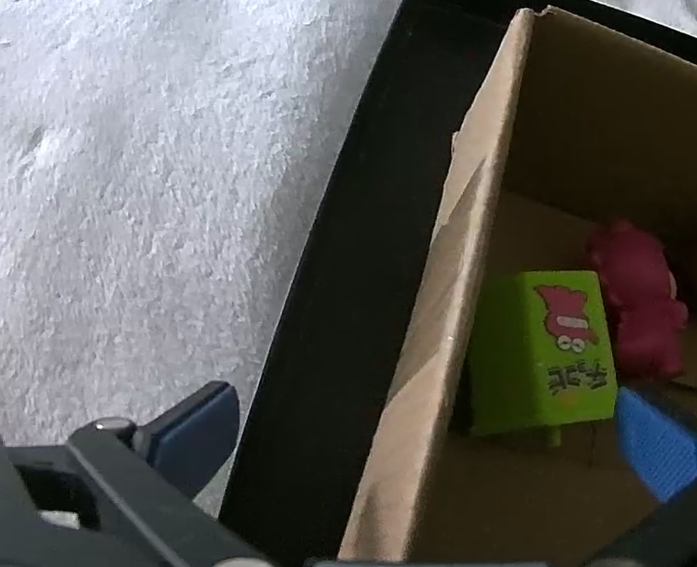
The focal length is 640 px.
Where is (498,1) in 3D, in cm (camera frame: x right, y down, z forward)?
(7.5, -14.5, 29.9)

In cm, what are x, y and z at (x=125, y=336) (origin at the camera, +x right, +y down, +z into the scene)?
(-8.0, 2.0, 21.8)

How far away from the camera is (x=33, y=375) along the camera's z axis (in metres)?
0.210

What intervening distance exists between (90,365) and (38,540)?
15.9 centimetres

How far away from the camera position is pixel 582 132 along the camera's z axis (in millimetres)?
211

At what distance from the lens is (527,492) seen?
189 millimetres

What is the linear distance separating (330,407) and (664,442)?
0.123m

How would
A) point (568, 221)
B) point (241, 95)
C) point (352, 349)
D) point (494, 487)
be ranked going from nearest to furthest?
point (494, 487) < point (352, 349) < point (568, 221) < point (241, 95)

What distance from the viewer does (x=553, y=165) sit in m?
0.228

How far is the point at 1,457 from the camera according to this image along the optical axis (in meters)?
0.085

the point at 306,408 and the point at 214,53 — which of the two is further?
the point at 214,53

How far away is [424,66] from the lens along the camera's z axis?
28.7 centimetres

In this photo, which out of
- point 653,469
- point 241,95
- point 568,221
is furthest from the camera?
point 241,95

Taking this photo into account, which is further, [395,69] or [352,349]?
[395,69]

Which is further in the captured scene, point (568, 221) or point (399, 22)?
point (399, 22)

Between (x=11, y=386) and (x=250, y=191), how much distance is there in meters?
0.119

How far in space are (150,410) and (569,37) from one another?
0.185 m

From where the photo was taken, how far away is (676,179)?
21.3 centimetres

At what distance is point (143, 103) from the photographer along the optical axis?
268mm

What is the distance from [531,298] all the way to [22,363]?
0.583 feet

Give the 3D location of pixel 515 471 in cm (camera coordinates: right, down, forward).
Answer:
(5.2, 6.1, 19.1)

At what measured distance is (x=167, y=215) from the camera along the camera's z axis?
0.240m

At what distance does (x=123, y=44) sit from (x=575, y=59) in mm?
218
